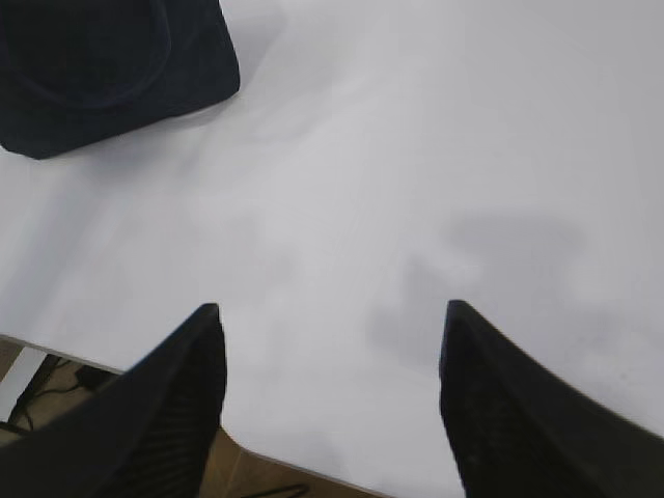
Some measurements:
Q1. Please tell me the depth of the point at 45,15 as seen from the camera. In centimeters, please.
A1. 38.8

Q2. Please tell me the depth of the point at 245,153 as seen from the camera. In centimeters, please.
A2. 50.5

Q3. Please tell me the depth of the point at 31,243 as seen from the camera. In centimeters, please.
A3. 45.8

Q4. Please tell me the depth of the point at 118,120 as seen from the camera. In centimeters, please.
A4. 49.8

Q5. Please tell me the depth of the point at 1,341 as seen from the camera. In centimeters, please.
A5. 40.9

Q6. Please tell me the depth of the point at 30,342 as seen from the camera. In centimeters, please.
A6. 40.7

